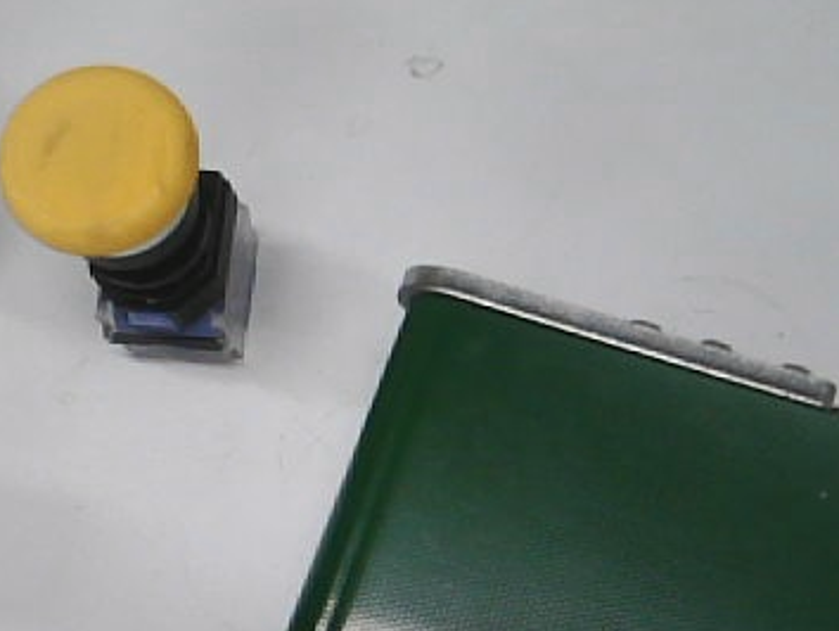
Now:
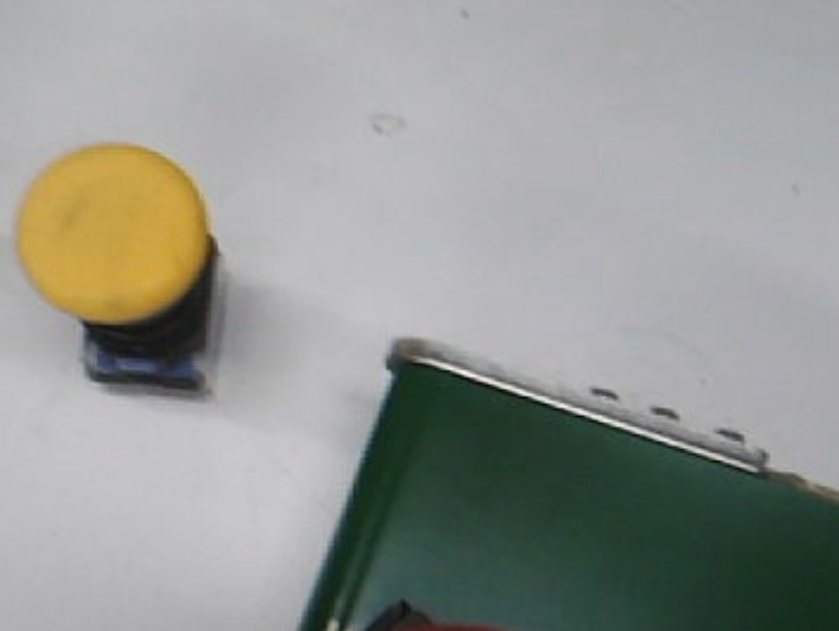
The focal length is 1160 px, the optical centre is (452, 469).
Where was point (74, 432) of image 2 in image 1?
[97, 401]
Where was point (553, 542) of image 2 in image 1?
[582, 490]
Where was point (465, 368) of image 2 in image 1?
[481, 297]
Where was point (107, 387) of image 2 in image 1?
[131, 351]
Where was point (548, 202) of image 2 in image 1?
[605, 143]
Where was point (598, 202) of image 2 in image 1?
[661, 141]
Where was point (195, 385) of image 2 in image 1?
[218, 345]
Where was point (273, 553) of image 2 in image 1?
[302, 527]
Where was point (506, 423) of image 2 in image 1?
[528, 357]
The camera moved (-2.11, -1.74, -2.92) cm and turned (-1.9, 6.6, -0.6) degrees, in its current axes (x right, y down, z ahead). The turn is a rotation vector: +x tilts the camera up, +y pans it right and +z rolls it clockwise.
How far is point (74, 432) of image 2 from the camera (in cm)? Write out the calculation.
Same point in image 1: (97, 401)
Lens distortion: small
Corrected for the turn = (97, 401) rotated by (1.9, -6.6, 0.6) degrees = (-55, 354)
Shift in x = -55 - 74 = -129 px
Pixels from centre = -55 - 452 = -507 px
Depth = (focal length * move right - pixels from centre * move ahead) / shift = (1160 * (-2.11) - (-507) * (-2.92)) / (-129) = (-2447.6 - 1480.44) / (-129) = -3928.04 / (-129) = 30.4 cm
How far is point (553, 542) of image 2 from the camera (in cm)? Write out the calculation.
Same point in image 1: (582, 490)
Lens distortion: small
Corrected for the turn = (582, 490) rotated by (1.9, -6.6, 0.6) degrees = (448, 452)
Shift in x = 448 - 553 = -105 px
Pixels from centre = 448 - 452 = -4 px
Depth = (focal length * move right - pixels from centre * move ahead) / shift = (1160 * (-2.11) - (-4) * (-2.92)) / (-105) = (-2447.6 - 11.68) / (-105) = -2459.28 / (-105) = 23.4 cm
